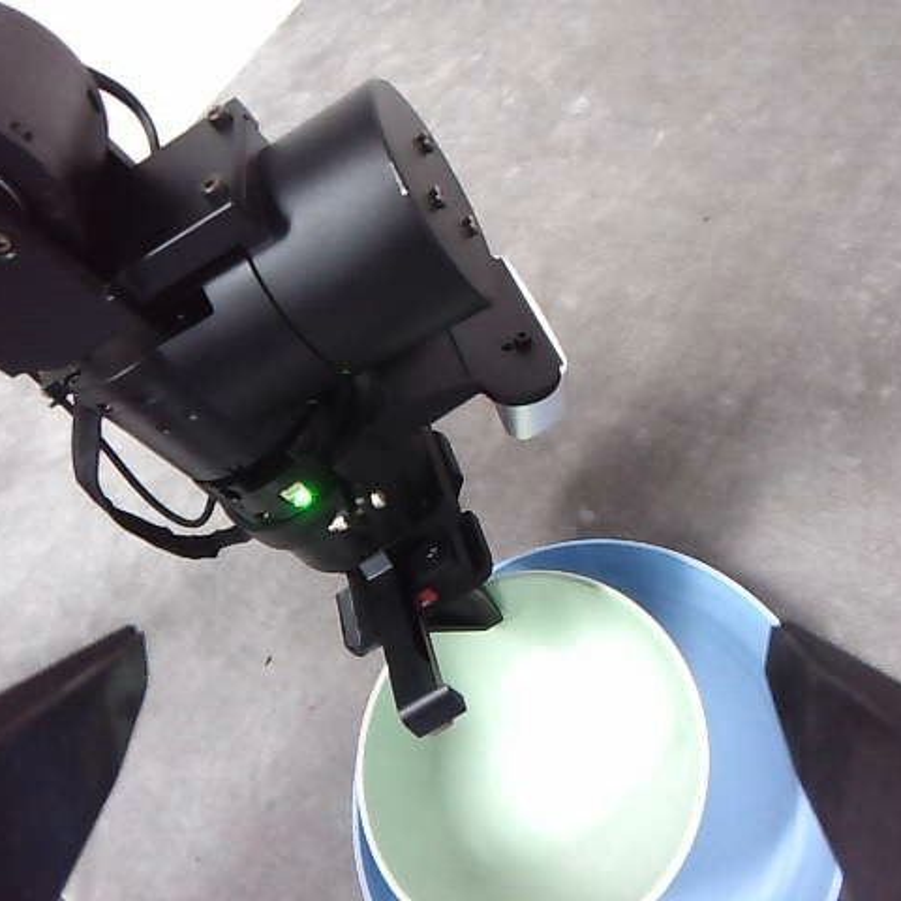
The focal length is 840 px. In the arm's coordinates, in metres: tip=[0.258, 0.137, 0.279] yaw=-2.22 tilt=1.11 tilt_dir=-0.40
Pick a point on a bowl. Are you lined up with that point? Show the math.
Bowl: pixel (545, 770)
Going straight down, the gripper lands: below the image
Offset right in the image ≈ -0.071 m
Offset up in the image ≈ 0.062 m
Image right, in the arm's axes = (cos(yaw), sin(yaw)) = (cos(-2.22), sin(-2.22)) = (-0.605, -0.797)
Image up, in the arm's axes = (-sin(yaw), cos(yaw)) = (0.797, -0.605)
Move = offset right × image right + offset up × image up = -0.071 × (-0.605, -0.797) + 0.062 × (0.797, -0.605) = (0.092, 0.019) m
Goal = tip + move = (0.258, 0.137) + (0.092, 0.019) = (0.350, 0.156) m
Length of the move = √(0.092² + 0.019²) = 0.094 m
Lined up (within 0.02 m)? 0.094 ≥ 0.02, so no
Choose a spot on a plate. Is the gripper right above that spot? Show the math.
Plate: pixel (761, 734)
Going straight down, the gripper lands: below the image
Offset right in the image ≈ 0.013 m
Offset up in the image ≈ 0.070 m
Image right, in the arm's axes = (cos(yaw), sin(yaw)) = (cos(-2.22), sin(-2.22)) = (-0.605, -0.797)
Image up, in the arm's axes = (-sin(yaw), cos(yaw)) = (0.797, -0.605)
Move = offset right × image right + offset up × image up = 0.013 × (-0.605, -0.797) + 0.070 × (0.797, -0.605) = (0.048, -0.053) m
Goal = tip + move = (0.258, 0.137) + (0.048, -0.053) = (0.306, 0.084) m
Length of the move = √(0.048² + (-0.053)²) = 0.072 m
Lined up (within 0.02 m)? 0.072 ≥ 0.02, so no
